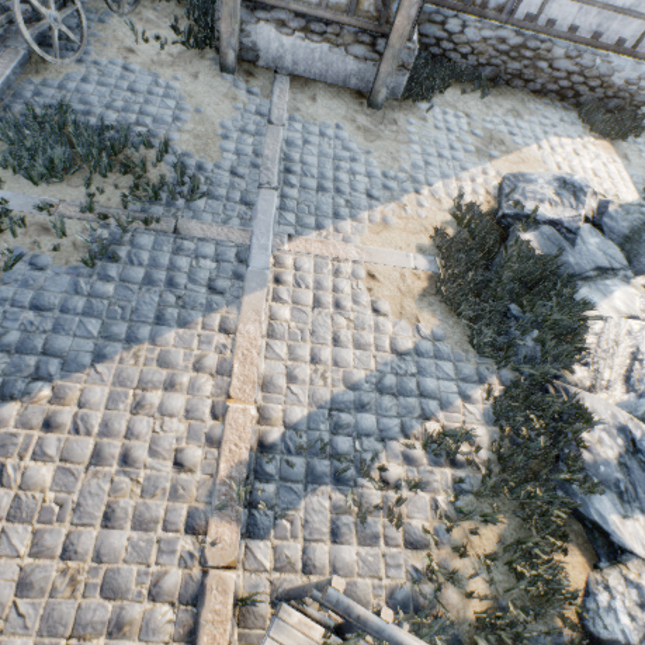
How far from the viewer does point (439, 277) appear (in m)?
6.07

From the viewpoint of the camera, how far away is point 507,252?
19.6 ft

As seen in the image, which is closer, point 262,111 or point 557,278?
point 557,278

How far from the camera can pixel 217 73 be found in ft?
24.1

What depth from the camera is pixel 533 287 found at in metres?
6.02

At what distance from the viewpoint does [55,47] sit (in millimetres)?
6427

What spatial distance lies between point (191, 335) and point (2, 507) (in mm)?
2213

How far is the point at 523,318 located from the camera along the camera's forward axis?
5.77 m

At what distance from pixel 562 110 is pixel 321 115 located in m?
5.18

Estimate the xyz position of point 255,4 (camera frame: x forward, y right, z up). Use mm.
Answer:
(6923, -1088, 5113)

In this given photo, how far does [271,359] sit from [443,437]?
6.44 ft

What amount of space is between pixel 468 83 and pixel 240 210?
5.89 metres

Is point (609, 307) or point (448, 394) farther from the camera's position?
point (609, 307)

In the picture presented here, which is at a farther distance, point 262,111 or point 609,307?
point 262,111

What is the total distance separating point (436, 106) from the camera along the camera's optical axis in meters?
8.18

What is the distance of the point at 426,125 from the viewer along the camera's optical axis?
307 inches

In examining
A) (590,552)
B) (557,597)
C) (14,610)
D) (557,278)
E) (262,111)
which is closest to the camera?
(14,610)

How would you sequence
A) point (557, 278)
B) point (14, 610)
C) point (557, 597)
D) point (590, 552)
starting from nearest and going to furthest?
point (14, 610)
point (557, 597)
point (590, 552)
point (557, 278)

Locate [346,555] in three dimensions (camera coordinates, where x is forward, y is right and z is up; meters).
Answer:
(4.17, 0.21, -2.08)

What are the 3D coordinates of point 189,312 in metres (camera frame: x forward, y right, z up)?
(5.03, -1.52, 0.12)

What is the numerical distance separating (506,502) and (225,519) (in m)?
2.81

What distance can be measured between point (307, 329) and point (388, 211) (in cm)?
241

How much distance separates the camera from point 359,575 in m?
4.12
